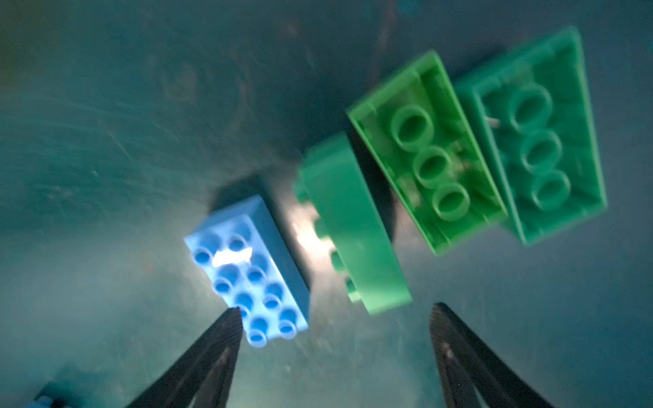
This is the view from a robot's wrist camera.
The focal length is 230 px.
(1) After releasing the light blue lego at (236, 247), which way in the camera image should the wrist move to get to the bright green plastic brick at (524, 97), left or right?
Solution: Right
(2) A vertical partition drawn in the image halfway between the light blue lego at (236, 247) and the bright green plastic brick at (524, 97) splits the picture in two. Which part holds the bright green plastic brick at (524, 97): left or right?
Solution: Right
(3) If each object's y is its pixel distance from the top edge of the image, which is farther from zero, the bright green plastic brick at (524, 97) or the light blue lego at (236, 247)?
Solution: The light blue lego
